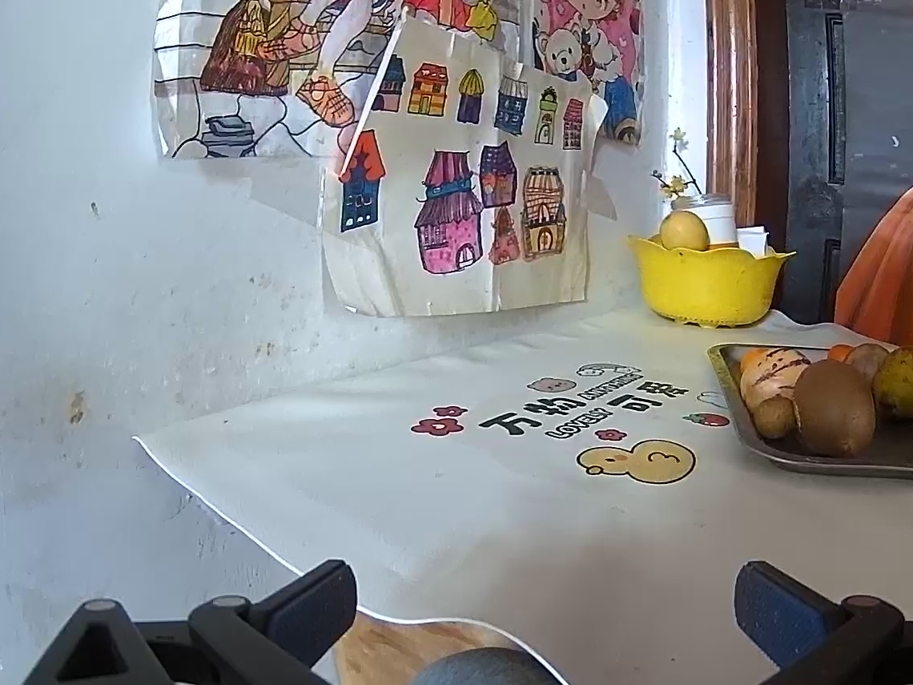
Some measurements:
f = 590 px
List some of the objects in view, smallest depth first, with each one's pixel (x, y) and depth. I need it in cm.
1. brown round fruit: [834, 404]; 31.3 cm
2. brown round fruit: [774, 417]; 35.7 cm
3. brown round fruit: [866, 358]; 44.9 cm
4. paper with house drawings: [460, 187]; 50.9 cm
5. yellow round fruit: [681, 228]; 64.5 cm
6. yellow plastic basket: [728, 287]; 67.0 cm
7. white jar: [717, 212]; 67.7 cm

